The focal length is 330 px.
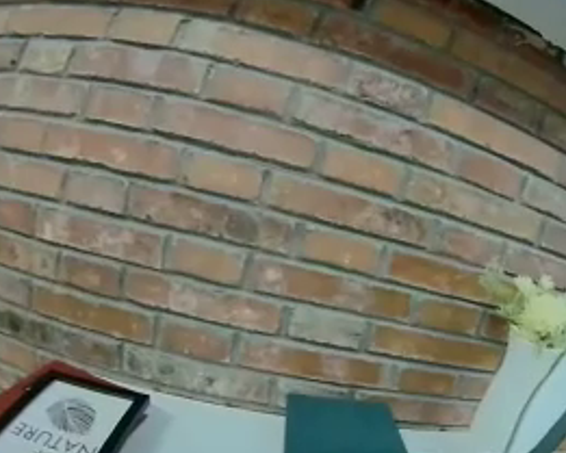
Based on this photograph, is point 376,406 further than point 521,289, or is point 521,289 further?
point 376,406

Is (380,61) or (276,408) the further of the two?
(276,408)

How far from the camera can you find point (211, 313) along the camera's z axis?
0.501 meters

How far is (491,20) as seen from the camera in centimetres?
41.8

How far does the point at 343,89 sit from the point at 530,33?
31.8 cm

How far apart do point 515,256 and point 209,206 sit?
463mm

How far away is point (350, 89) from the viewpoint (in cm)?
45.8

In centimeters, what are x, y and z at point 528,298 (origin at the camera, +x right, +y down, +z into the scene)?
(29.6, 8.1, 32.1)

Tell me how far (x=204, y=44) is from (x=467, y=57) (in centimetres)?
37.1

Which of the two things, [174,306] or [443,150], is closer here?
[443,150]

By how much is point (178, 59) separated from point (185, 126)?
9.8cm

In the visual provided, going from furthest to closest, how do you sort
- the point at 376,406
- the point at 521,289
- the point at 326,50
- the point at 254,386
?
the point at 254,386, the point at 326,50, the point at 376,406, the point at 521,289

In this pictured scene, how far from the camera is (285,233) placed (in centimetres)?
47.9

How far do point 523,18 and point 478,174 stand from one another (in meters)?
0.246

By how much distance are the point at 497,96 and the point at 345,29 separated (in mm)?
242

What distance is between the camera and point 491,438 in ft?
1.057

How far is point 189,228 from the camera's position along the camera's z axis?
499 mm

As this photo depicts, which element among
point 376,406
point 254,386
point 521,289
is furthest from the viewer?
point 254,386

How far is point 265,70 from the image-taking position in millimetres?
474

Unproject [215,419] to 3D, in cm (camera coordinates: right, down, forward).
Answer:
(-12.0, 27.3, 47.0)

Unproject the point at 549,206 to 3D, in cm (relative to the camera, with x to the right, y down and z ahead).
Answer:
(41.1, -5.3, 41.3)

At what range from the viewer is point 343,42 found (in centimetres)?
45.6

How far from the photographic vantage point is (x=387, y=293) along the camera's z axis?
0.460 m
